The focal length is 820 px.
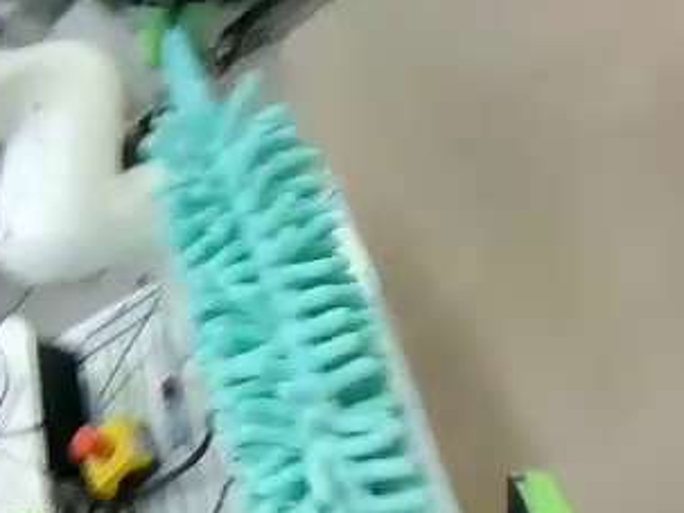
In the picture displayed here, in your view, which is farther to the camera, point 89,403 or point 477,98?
point 89,403

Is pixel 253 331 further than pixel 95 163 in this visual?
No

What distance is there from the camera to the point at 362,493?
0.274 meters

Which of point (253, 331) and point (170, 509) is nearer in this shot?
point (253, 331)

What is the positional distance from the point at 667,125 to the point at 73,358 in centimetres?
87.2

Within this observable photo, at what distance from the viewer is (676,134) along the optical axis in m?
0.634

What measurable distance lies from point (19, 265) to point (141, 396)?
402 millimetres

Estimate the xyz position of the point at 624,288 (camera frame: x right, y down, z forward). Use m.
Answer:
(0.221, 0.024, 0.610)

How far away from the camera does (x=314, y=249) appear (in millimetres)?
315

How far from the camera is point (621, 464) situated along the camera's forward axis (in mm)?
556

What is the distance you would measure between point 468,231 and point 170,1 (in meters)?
0.386

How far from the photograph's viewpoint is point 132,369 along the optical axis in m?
1.057

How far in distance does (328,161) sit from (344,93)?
0.273 feet

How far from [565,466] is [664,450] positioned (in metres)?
0.076

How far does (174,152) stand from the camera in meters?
0.369

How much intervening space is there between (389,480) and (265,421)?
56 millimetres

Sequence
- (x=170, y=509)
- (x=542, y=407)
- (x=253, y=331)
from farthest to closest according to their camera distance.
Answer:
(x=170, y=509) > (x=542, y=407) > (x=253, y=331)

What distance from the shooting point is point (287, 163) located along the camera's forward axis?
33.4 centimetres

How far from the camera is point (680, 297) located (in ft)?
1.907

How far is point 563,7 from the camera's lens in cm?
74.7

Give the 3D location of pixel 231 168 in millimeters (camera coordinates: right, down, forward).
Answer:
(-47, -38, 343)

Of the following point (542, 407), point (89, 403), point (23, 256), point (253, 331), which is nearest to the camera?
point (253, 331)

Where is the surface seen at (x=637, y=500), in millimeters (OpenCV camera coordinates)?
(213, 172, 538)
